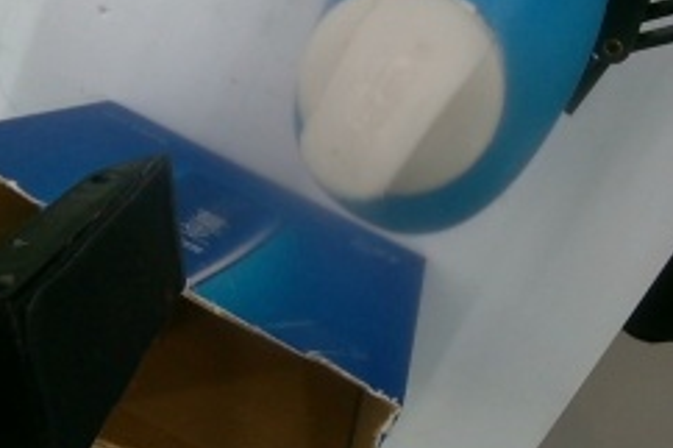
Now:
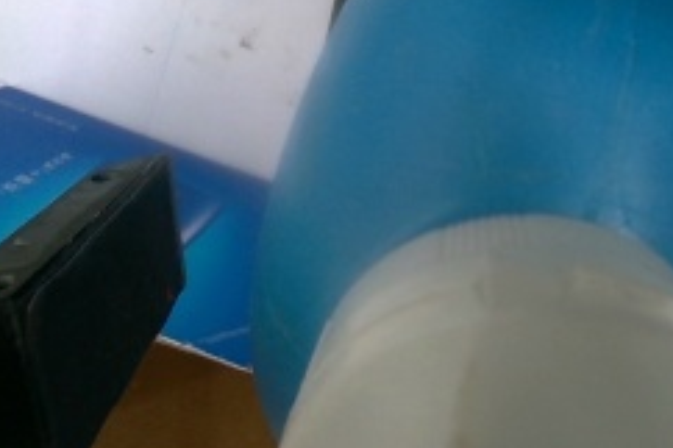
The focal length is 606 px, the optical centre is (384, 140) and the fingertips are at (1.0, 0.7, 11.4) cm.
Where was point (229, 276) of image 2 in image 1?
[288, 281]
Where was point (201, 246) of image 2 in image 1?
[263, 255]
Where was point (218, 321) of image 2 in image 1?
[280, 314]
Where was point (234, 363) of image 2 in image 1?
[296, 349]
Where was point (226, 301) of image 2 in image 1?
[284, 299]
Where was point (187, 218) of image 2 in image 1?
[255, 228]
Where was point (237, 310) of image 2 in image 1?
[295, 308]
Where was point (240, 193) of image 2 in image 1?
[299, 214]
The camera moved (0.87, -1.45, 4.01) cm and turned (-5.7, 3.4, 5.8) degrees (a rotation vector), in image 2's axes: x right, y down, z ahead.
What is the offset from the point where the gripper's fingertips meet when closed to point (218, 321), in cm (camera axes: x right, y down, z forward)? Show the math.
Same point in image 1: (280, 314)
Lens distortion: small
Corrected for the turn = (280, 314) rotated by (5.7, -3.4, -5.8) degrees = (261, 263)
Disparity in y = 263 - 321 = -58 px
Pixels from centre = 263 - 140 = 123 px
Depth = (focal length * move down - pixels from centre * move ahead) / disparity = (606 * (-1.45) - 123 * 4.01) / (-58) = (-878.7 - 493.23) / (-58) = -1371.93 / (-58) = 23.7 cm
Right of the camera = (x - centre x) * depth / focal length = (218 - 384) * 23.7 / 606 = -6.5 cm
Down from the camera = (y - centre y) * depth / focal length = (321 - 140) * 23.7 / 606 = 7.1 cm
From the fingertips = (right, down, depth) - fingertips = (-6.5, 7.1, 23.7) - (1.0, 0.7, 11.4) = (-7.5, 6.4, 12.3) cm
Would the fingertips close on that exact spot? no
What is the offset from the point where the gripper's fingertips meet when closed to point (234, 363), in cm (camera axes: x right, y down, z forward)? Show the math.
Same point in image 1: (296, 349)
Lens distortion: small
Corrected for the turn = (296, 349) rotated by (5.7, -3.4, -5.8) degrees = (280, 295)
Disparity in y = 295 - 363 = -68 px
Pixels from centre = 295 - 140 = 155 px
Depth = (focal length * move down - pixels from centre * move ahead) / disparity = (606 * (-1.45) - 155 * 4.01) / (-68) = (-878.7 - 621.55) / (-68) = -1500.25 / (-68) = 22.1 cm
Right of the camera = (x - centre x) * depth / focal length = (234 - 384) * 22.1 / 606 = -5.5 cm
Down from the camera = (y - centre y) * depth / focal length = (363 - 140) * 22.1 / 606 = 8.1 cm
From the fingertips = (right, down, depth) - fingertips = (-5.5, 8.1, 22.1) - (1.0, 0.7, 11.4) = (-6.5, 7.4, 10.7) cm
Would the fingertips close on that exact spot? no
